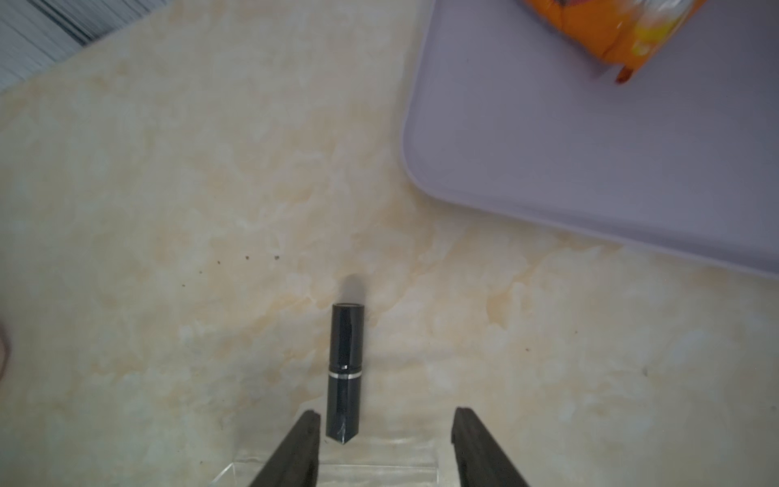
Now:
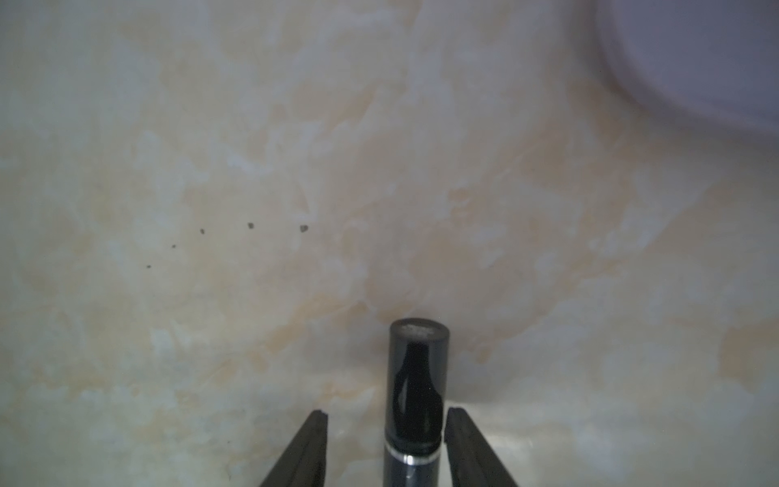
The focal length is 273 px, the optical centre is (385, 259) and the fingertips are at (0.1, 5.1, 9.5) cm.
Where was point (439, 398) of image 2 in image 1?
[358, 339]
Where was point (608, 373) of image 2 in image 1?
[437, 326]
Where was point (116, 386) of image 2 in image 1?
[149, 369]
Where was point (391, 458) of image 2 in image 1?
[333, 379]
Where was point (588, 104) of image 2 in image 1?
[409, 192]
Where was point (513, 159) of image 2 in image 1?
[379, 218]
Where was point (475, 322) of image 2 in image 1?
[368, 304]
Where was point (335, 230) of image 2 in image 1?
[294, 257]
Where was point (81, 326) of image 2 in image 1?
[132, 328]
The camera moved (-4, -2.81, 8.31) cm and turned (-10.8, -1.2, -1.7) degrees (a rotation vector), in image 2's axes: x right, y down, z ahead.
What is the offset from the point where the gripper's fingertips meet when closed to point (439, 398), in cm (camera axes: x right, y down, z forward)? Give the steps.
Same point in image 1: (358, 339)
Lens distortion: small
Corrected for the turn = (358, 339) rotated by (10.8, 1.2, 1.7) degrees = (363, 285)
Shift in y = 285 - 398 = -113 px
Pixels from centre = 285 - 259 = 26 px
Depth = (focal length * move down - pixels from centre * move ahead) / shift = (273 * (-2.81) - 26 * 8.31) / (-113) = (-767.13 - 216.06) / (-113) = -983.19 / (-113) = 8.7 cm
Right of the camera: about 1.7 cm
Down from the camera: about 4.1 cm
Offset = (right, down, depth) - fingertips = (1.7, 4.1, 8.7) - (0.1, 5.1, 9.5) = (1.6, -1.0, -0.8) cm
Between the fingers? maybe
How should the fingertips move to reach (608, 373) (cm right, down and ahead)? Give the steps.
Same point in image 1: (437, 326)
Lens distortion: small
Corrected for the turn = (437, 326) rotated by (10.8, 1.2, 1.7) degrees = (440, 275)
Shift in x = 440 - 608 = -168 px
Pixels from centre = 440 - 385 = 55 px
Depth = (focal length * move right - pixels from centre * move ahead) / shift = (273 * (-4) - 55 * 8.31) / (-168) = (-1092 - 457.05) / (-168) = -1549.05 / (-168) = 9.2 cm
Right of the camera: about 7.6 cm
Down from the camera: about 3.6 cm
Offset = (right, down, depth) - fingertips = (7.6, 3.6, 9.2) - (0.1, 5.1, 9.5) = (7.5, -1.5, -0.3) cm
Between the fingers? no
